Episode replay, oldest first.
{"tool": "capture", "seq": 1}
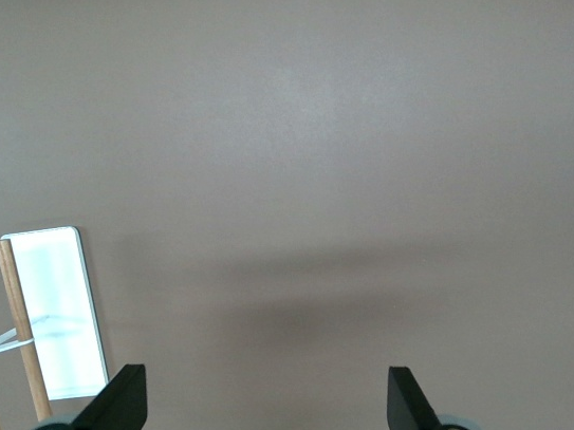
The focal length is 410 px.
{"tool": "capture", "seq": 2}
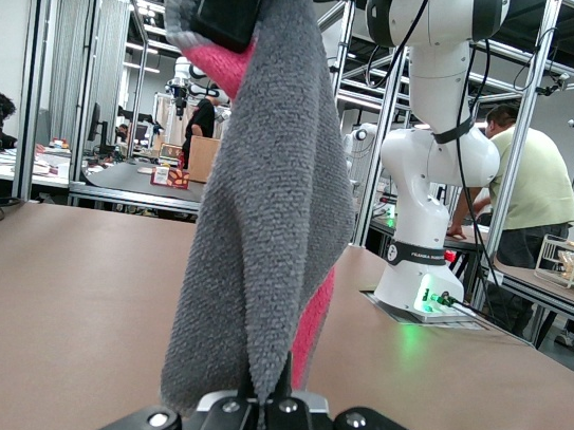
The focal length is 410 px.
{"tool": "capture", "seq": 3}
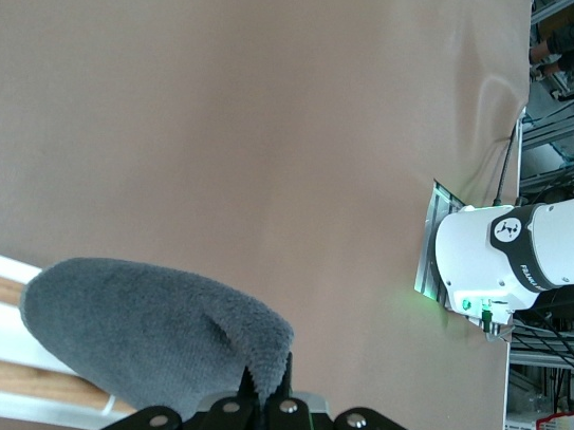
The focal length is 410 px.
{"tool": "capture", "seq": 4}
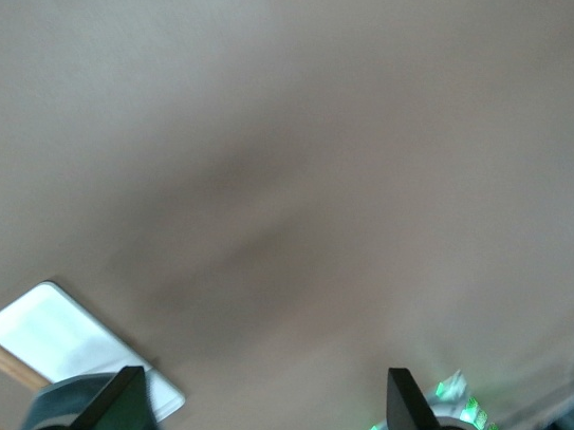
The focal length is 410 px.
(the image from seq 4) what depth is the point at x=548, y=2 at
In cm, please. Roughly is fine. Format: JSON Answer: {"value_cm": 48}
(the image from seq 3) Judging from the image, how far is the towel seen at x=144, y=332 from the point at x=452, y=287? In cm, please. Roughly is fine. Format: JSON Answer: {"value_cm": 53}
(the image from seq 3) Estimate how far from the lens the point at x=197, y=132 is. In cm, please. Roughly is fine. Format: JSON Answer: {"value_cm": 44}
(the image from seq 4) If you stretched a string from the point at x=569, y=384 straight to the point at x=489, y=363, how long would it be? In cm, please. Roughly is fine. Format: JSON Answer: {"value_cm": 22}
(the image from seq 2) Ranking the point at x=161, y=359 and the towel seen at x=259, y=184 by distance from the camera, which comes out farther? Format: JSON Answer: {"value": "point at x=161, y=359"}
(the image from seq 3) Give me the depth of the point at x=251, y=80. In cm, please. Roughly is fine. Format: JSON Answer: {"value_cm": 50}
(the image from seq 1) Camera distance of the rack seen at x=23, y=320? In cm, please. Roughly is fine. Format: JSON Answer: {"value_cm": 50}
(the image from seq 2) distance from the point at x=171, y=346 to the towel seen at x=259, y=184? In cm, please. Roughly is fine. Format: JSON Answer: {"value_cm": 7}
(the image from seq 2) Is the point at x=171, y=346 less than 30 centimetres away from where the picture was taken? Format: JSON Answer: {"value": true}
